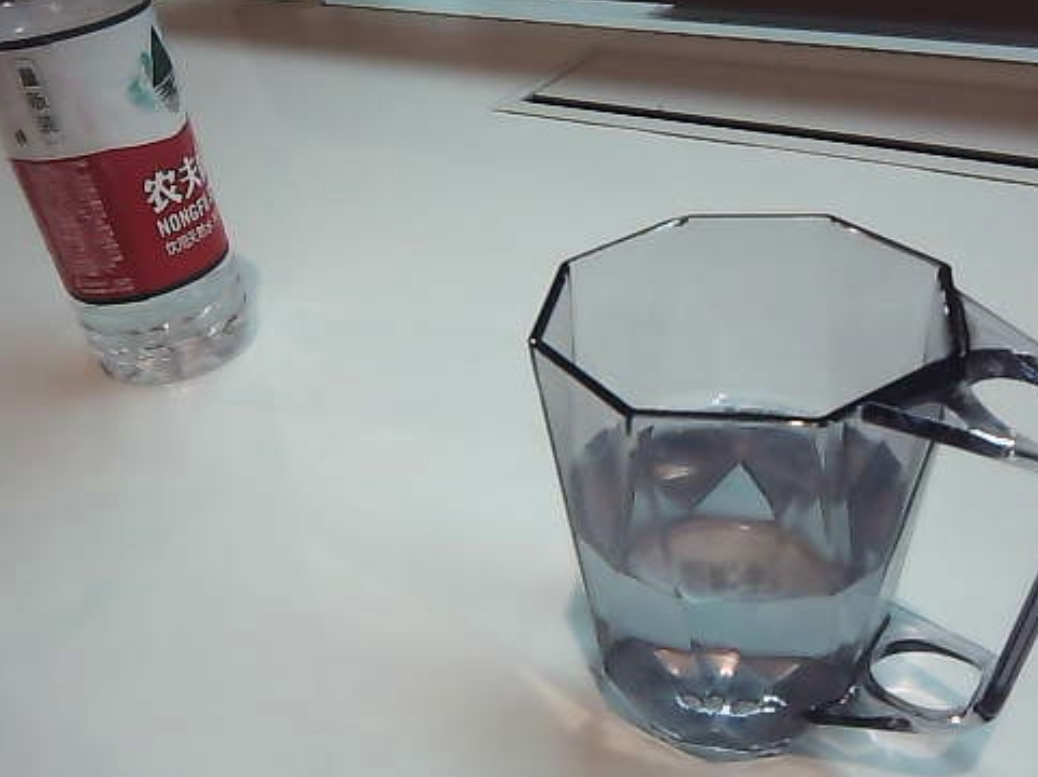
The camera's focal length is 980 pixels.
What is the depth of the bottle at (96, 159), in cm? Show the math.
True size ≈ 6.0 cm
Edges: (24, 192), (186, 120)
Size in pixels = √((186 - 24)² + (192 - 120)²) = 177 px
Depth = focal length × true size / size in pixels = 980 × 6.0 / 177 = 33.2 cm
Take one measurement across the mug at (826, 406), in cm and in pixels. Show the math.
True size ≈ 11.2 cm
Edges: (801, 216), (870, 725)
Size in pixels = √((870 - 801)² + (725 - 216)²) = 514 px
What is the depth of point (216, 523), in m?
0.316
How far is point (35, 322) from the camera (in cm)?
43.7
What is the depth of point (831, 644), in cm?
20.2
